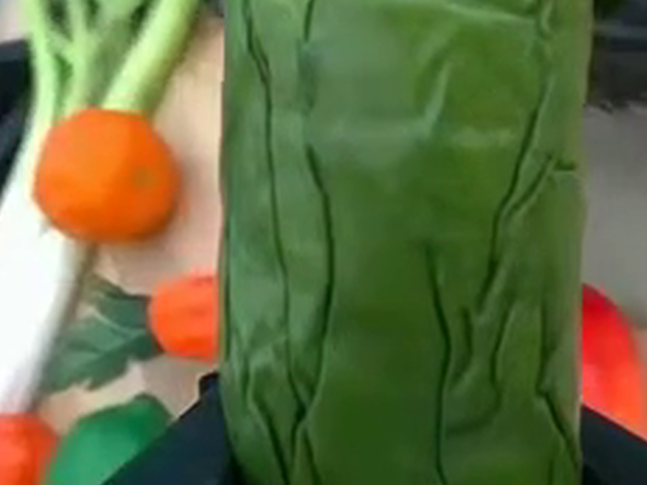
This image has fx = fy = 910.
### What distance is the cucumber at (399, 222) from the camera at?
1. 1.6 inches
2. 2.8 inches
2. 2.8 inches

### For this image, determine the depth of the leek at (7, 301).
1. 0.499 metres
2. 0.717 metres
1. 0.499 metres

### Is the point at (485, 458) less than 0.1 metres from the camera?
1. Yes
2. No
1. Yes

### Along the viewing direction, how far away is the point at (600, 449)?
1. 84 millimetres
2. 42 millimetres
1. 84 millimetres

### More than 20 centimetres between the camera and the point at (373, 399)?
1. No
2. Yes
1. No

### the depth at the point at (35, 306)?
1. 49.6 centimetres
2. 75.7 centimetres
1. 49.6 centimetres

